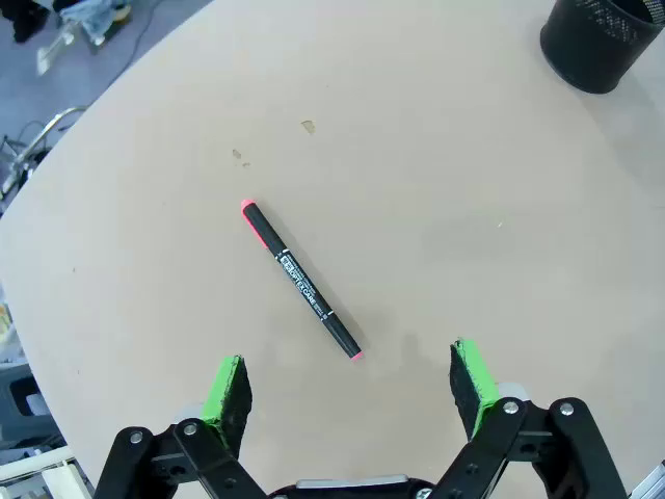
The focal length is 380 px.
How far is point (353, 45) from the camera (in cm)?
26.8
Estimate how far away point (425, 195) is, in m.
0.25
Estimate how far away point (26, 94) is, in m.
1.53
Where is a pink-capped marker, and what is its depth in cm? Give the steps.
Position in the image: (264, 231)
Opposite edges: (242, 200), (357, 359)
Size in pixels = √((357 - 242)² + (359 - 200)²) = 196 px
True size ≈ 13.8 cm
Depth = focal length · true size / size in pixels = 380 · 13.8 / 196 = 26.8 cm
